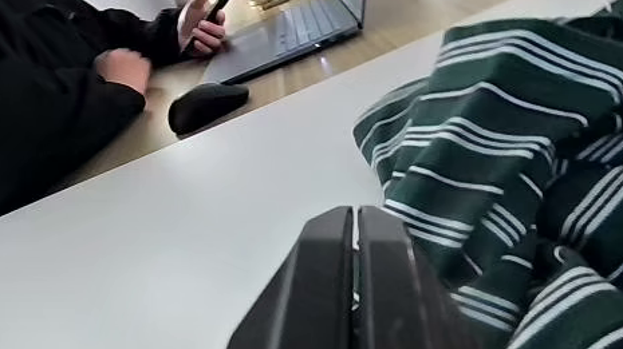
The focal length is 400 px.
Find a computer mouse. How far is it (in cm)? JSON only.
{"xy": [208, 102], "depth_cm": 42.7}
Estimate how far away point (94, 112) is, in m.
0.47
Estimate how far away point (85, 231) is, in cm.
30.9
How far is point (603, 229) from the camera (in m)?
0.13
